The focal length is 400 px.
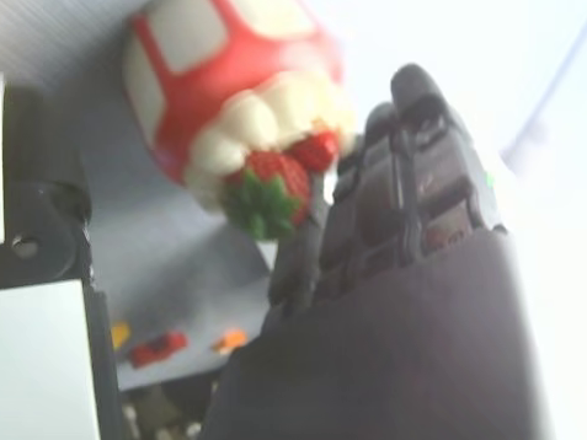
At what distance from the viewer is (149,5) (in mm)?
119

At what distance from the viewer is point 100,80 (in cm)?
13.1

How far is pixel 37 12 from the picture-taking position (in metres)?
0.10

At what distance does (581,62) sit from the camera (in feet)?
0.99

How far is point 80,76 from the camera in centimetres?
12.6

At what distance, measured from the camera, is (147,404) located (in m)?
2.26

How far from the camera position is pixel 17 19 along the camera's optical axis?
104mm

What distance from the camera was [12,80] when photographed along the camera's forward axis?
11.6 cm

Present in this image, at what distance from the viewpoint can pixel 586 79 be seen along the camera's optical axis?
310mm

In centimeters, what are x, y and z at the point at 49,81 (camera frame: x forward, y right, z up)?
(12.2, -7.2, 4.1)
